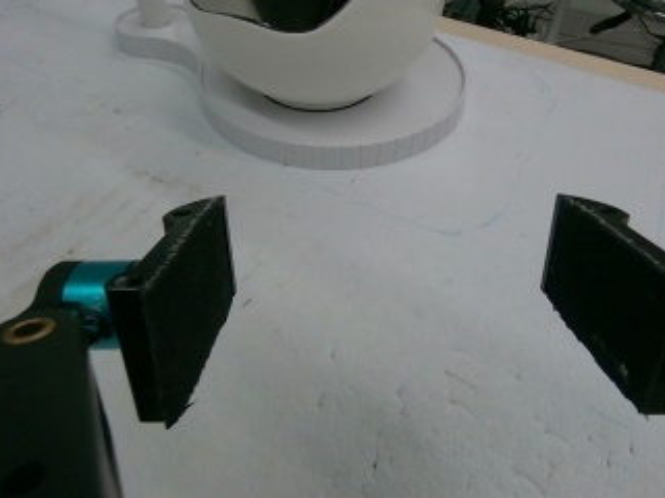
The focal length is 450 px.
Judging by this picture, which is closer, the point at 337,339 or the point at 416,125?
the point at 337,339

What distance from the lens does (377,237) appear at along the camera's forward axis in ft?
0.684

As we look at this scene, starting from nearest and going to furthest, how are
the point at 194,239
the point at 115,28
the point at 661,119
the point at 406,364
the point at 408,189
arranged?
the point at 194,239 → the point at 406,364 → the point at 408,189 → the point at 661,119 → the point at 115,28

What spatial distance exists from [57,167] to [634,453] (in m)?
0.287

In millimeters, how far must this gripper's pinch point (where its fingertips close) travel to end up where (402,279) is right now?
83

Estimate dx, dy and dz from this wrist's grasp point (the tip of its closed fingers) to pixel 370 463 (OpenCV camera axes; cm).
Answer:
(-0.1, 6.3, 3.4)

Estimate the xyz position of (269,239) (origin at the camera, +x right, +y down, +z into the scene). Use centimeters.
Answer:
(-2.9, -0.4, 20.9)

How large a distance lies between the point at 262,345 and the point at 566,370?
11.5cm

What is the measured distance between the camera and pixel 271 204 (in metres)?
0.223

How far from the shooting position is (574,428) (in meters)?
0.151

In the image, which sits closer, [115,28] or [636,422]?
[636,422]

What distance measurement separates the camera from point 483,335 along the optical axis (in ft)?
0.574

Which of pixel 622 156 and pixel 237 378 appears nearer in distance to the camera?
pixel 237 378

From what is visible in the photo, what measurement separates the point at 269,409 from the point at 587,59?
0.352 meters

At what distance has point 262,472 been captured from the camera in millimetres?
144

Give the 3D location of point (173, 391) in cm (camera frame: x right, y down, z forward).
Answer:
(-2.9, 2.6, 8.3)

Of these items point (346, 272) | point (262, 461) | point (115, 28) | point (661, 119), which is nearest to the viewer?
point (262, 461)

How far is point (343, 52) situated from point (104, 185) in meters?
0.136

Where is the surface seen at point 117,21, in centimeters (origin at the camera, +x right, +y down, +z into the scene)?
(-15.3, -16.3, 32.8)

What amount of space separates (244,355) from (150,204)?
3.88 inches

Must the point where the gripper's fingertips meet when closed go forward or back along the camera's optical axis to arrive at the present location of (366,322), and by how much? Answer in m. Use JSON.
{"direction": "forward", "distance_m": 0.068}

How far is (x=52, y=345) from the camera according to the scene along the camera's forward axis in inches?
2.58

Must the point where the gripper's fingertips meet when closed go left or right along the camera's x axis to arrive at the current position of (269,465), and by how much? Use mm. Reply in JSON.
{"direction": "left", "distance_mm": 34}

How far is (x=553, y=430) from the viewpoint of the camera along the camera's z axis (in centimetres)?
15.1

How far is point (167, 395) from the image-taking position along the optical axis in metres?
0.081

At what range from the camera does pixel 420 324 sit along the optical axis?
0.178 m

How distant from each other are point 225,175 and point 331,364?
4.75 inches
